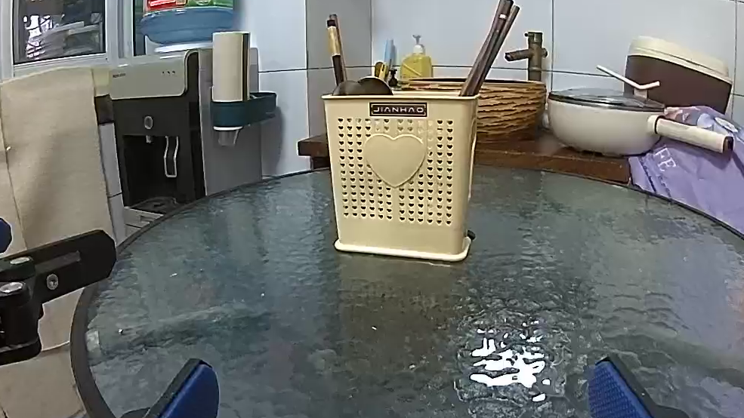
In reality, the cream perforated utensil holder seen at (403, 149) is 13.3 centimeters wide.
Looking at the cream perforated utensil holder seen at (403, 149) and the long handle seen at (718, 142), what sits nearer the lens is the cream perforated utensil holder.
